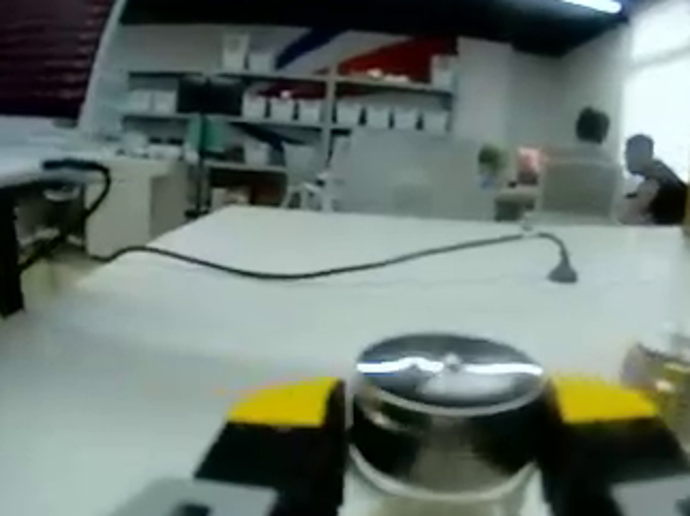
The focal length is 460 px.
Camera-to-pixel x=206, y=28 range?
Approximately 4.981 m
In this picture, how far from the camera is pixel x=286, y=26?
Approximately 4.982 m
Work out which of pixel x=371, y=452 and pixel x=127, y=28 is closer to the camera.
Pixel x=371, y=452
What's the distance from my viewpoint to pixel x=373, y=461?
Approximately 0.086 m
Need depth of pixel x=408, y=435 from the camera.
Approximately 0.075 m
